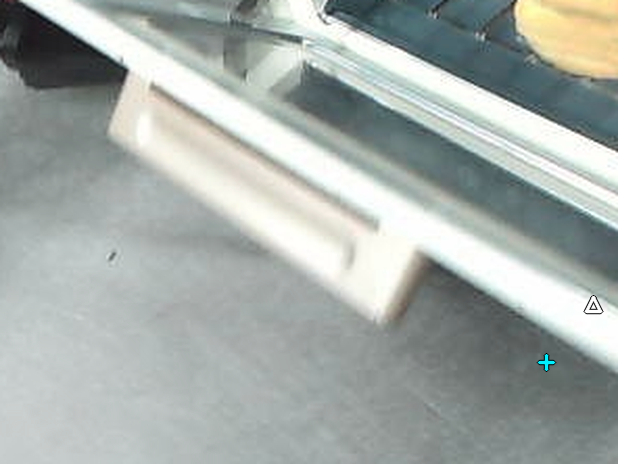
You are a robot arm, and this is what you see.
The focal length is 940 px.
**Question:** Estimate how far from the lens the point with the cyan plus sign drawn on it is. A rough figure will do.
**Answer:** Approx. 38 cm.

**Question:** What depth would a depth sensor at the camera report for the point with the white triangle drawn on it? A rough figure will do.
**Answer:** Approx. 23 cm.

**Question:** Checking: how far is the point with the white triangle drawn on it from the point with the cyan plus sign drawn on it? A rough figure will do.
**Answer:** Approx. 16 cm.

